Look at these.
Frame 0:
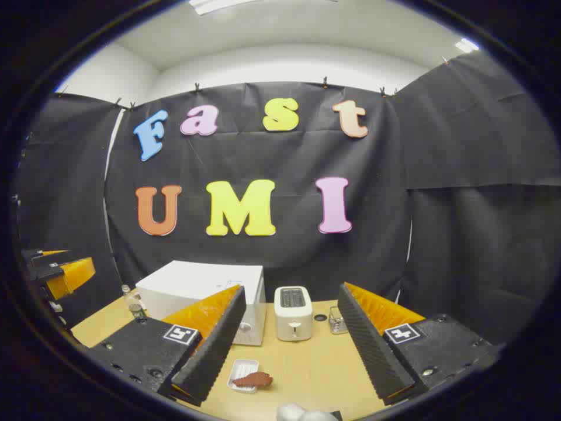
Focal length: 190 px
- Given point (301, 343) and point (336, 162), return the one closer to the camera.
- In the comparison between point (301, 343) and point (336, 162), the closer to the camera is point (301, 343).
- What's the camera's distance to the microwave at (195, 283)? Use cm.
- From the look of it, the microwave at (195, 283) is 52.4 cm from the camera.
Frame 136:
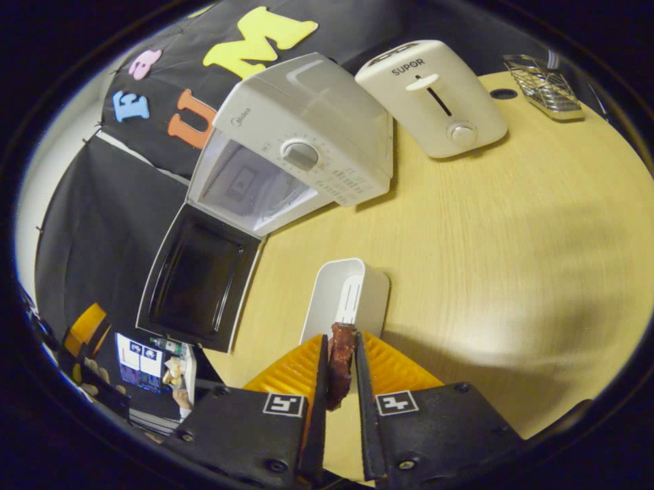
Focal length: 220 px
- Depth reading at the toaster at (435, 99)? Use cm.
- Relative to the camera, the toaster at (435, 99) sits at a depth of 15.3 cm.
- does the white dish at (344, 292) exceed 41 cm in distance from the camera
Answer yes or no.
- No
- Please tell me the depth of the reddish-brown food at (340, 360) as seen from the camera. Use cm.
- From the lens, the reddish-brown food at (340, 360) is about 10.8 cm away.
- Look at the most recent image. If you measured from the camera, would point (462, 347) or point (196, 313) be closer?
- Point (462, 347) and point (196, 313) differ in depth, and the closer of them is point (462, 347).
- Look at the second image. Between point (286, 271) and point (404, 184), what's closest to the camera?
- In the comparison between point (286, 271) and point (404, 184), the closer to the camera is point (404, 184).
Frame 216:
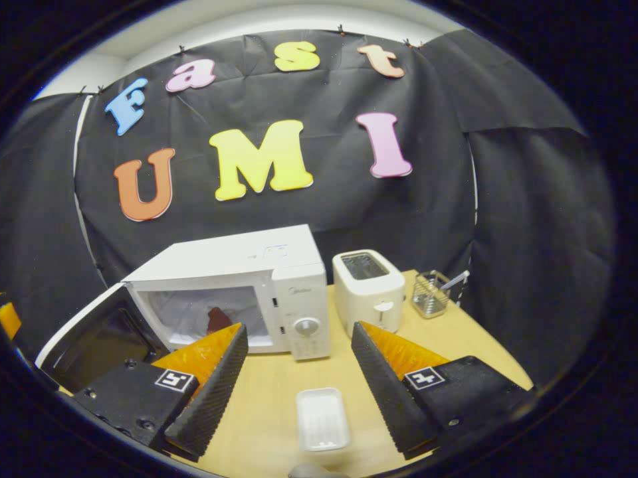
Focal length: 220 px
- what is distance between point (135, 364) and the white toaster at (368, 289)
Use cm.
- As the crow flies, point (135, 364) to the white toaster at (368, 289) is 39.3 cm.
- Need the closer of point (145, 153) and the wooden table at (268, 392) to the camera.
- Comparing how far point (145, 153) and the wooden table at (268, 392) are from the camera, the nearer is the wooden table at (268, 392).
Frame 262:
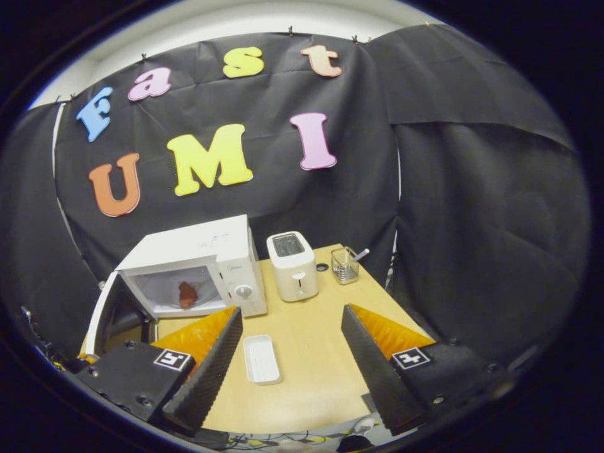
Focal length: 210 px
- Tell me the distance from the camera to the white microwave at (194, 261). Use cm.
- The camera sees the white microwave at (194, 261) at a depth of 42.4 cm.
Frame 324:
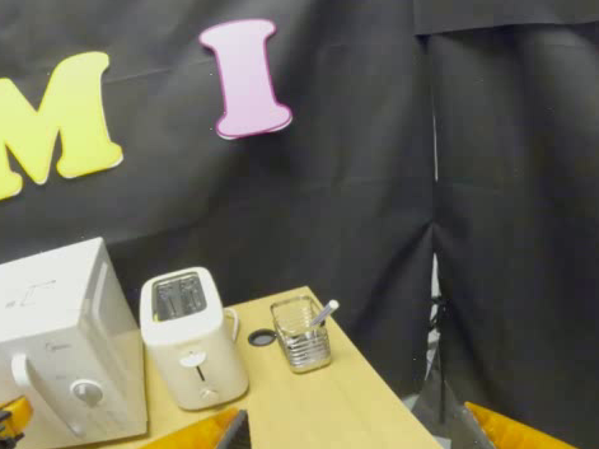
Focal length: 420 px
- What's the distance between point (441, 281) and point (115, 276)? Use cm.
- The Euclidean distance from point (441, 281) to point (115, 276) measures 87.8 cm.
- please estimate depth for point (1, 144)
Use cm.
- The camera depth at point (1, 144) is 69.1 cm.
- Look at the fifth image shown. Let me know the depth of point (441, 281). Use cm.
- Point (441, 281) lies at roughly 111.6 cm from the camera.
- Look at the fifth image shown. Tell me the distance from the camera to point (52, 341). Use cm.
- Point (52, 341) lies at roughly 39.8 cm from the camera.
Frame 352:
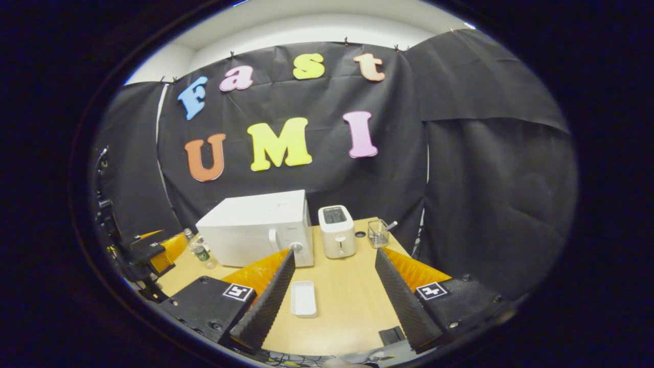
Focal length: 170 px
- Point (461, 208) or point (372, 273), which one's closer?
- Of point (372, 273) and point (461, 208), the shallower in depth is point (372, 273).
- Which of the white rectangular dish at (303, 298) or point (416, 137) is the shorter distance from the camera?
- Comparing how far the white rectangular dish at (303, 298) and point (416, 137) are from the camera, the nearer is the white rectangular dish at (303, 298).
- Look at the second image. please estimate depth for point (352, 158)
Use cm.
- The distance between the lens and point (352, 158) is 22.1 cm.
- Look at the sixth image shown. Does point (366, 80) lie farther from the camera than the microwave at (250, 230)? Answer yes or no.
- Yes
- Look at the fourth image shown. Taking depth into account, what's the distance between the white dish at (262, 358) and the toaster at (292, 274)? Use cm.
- Between the white dish at (262, 358) and the toaster at (292, 274), the distance is 28.1 cm.
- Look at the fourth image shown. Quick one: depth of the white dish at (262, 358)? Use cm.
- The camera depth at the white dish at (262, 358) is 38.1 cm.
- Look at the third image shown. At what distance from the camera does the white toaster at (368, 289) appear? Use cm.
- The camera's distance to the white toaster at (368, 289) comes out to 39.7 cm.
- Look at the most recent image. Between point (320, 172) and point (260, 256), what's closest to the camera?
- Weighing point (320, 172) against point (260, 256) for camera distance, the nearer is point (260, 256).
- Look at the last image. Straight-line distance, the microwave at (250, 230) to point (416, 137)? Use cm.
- Measured in 3D, the distance from the microwave at (250, 230) to point (416, 137) is 104.6 cm.
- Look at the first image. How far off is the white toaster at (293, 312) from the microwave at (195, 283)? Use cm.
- The microwave at (195, 283) and the white toaster at (293, 312) are 33.5 cm apart.
